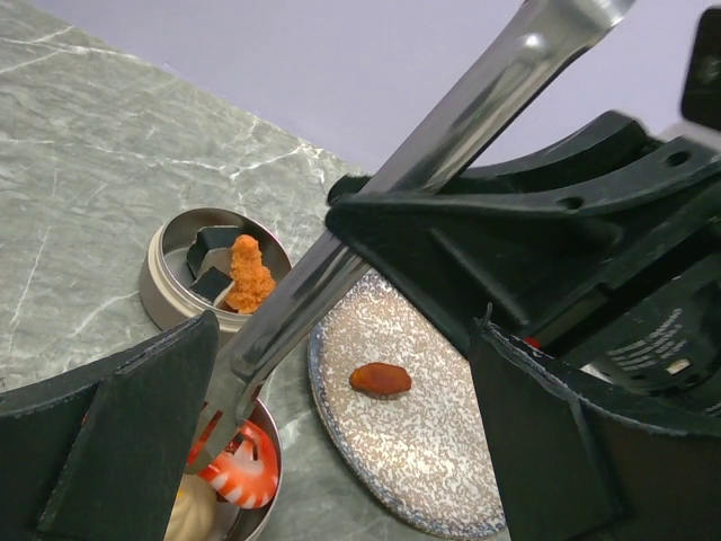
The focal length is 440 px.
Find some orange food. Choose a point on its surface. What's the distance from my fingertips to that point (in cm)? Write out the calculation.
Where the fingertips would meet: pixel (341, 326), depth ~ 14.9 cm
Orange food: pixel (254, 286), depth ~ 36.0 cm
Forward = object depth - fingertip depth = 36.0 - 14.9 = 21.1 cm
Right of the fingertips ~ -8.0 cm
Down from the fingertips ~ -0.7 cm
Straight-line distance = sqrt(forward**2 + right**2 + down**2) = sqrt(21.1**2 + (-8.0)**2 + (-0.7)**2) = 22.6 cm
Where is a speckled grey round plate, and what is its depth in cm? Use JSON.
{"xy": [414, 448], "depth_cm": 39.4}
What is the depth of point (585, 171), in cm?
16.6
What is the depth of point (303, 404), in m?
0.37
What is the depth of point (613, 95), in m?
0.67
